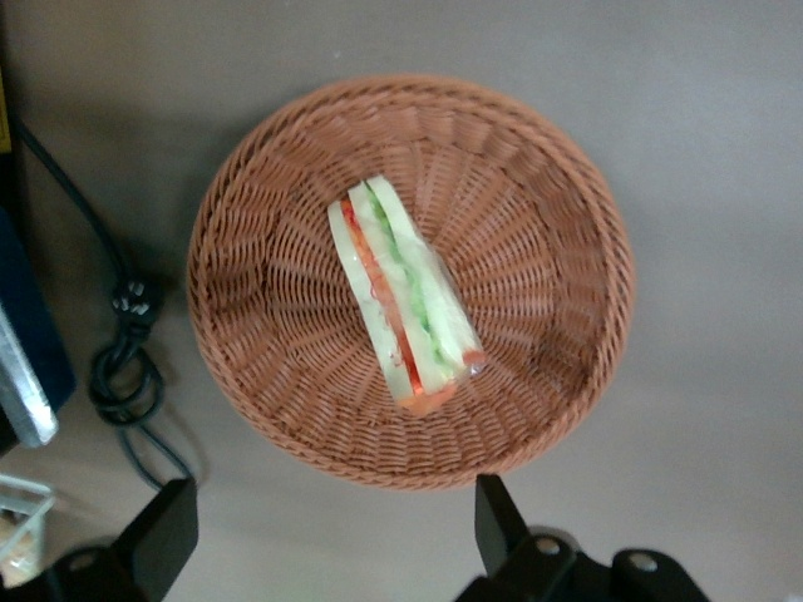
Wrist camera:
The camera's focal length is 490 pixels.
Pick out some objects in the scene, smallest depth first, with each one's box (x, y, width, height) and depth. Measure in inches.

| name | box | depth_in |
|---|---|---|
| wrapped sandwich | [329, 177, 157, 239] | 10.2 |
| brown wicker basket | [188, 75, 446, 414] | 13.3 |

